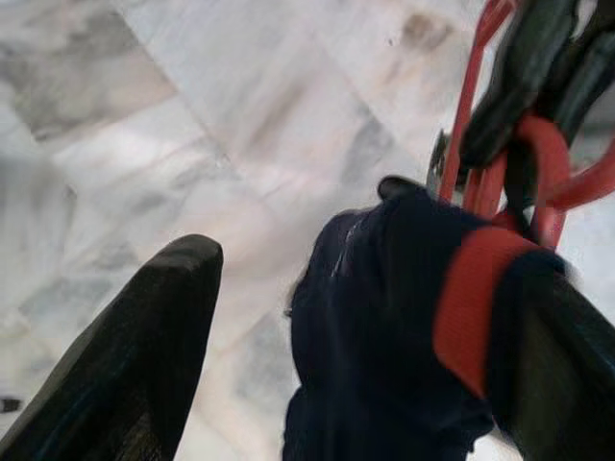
please estimate depth for the surface at (557,61) -> 15.4 cm.
What margin of depth does the surface at (301,230) have over the surface at (534,16)? -> 66.9 cm.
What's the spatial distance between the surface at (343,200) and the surface at (301,230)? -> 11.1 cm.
For the surface at (206,412) and the surface at (466,157), whose distance to the camera is larger? -> The surface at (206,412).
How much distance separates the camera from the surface at (6,216)? -> 80.8 cm.
Checking: how far is the surface at (6,216) from the surface at (534,16)? -> 98.2 cm.
